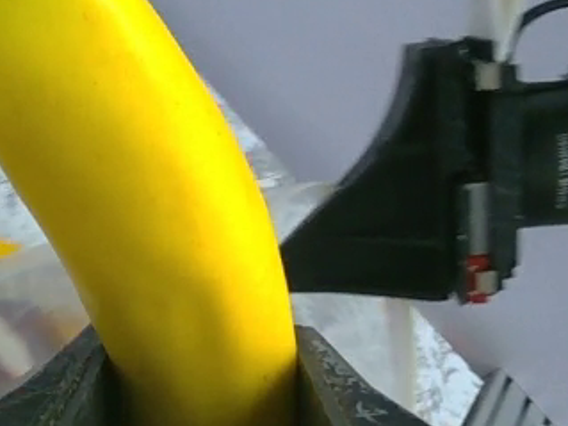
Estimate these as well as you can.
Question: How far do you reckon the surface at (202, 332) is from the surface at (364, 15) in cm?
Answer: 71.8

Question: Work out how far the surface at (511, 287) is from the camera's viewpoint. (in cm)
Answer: 82.3

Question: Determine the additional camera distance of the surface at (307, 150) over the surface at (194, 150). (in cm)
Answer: 76.4

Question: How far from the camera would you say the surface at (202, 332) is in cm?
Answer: 11.1

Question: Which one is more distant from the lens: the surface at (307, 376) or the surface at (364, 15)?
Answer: surface at (364, 15)

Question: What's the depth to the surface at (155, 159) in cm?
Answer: 10.1

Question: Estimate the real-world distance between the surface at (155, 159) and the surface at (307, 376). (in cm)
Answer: 4.0

